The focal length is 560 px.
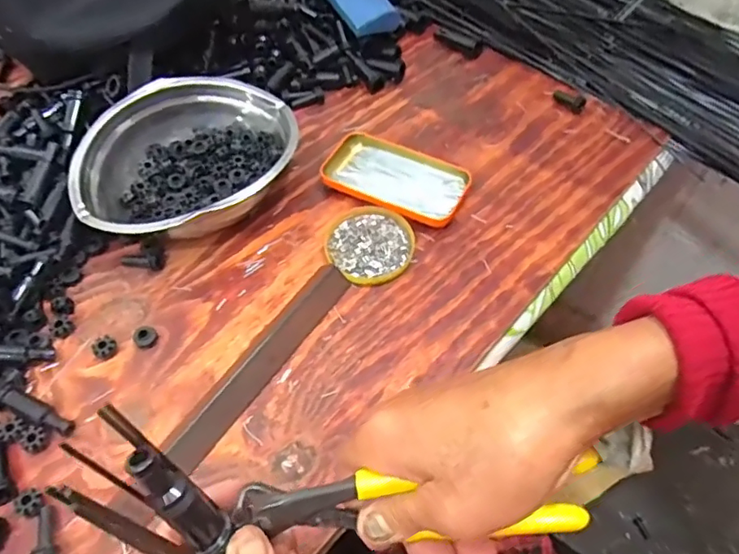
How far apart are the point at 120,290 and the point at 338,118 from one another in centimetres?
30.7

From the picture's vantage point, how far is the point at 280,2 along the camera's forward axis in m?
0.668

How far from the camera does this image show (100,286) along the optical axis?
52.3 cm

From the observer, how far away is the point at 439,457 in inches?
8.61

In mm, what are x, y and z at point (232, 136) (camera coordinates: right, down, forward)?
(-149, -153, 603)

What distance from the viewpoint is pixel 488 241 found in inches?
21.08

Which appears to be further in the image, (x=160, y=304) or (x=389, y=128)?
(x=389, y=128)

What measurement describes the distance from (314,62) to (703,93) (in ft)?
1.510

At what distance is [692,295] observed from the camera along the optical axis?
213 millimetres

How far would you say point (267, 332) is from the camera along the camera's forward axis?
1.586ft

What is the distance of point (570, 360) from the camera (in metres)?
0.212

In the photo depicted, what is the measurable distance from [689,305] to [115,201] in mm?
513

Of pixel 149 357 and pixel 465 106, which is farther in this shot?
pixel 465 106

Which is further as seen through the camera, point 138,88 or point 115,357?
point 138,88

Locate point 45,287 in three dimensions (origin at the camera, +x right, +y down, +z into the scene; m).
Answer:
(-0.293, 0.010, 0.502)

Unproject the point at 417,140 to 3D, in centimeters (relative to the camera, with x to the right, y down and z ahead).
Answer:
(5.4, -15.3, 62.4)

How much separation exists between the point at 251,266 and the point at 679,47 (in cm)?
58.4

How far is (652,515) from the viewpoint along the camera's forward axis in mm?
1107

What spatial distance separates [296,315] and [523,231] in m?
0.237

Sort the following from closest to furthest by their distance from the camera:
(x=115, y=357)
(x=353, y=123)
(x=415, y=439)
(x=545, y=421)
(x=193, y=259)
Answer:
1. (x=545, y=421)
2. (x=415, y=439)
3. (x=115, y=357)
4. (x=193, y=259)
5. (x=353, y=123)

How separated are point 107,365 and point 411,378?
0.259 meters

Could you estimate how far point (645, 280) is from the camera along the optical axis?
3.632 feet

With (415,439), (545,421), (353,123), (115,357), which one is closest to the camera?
(545,421)
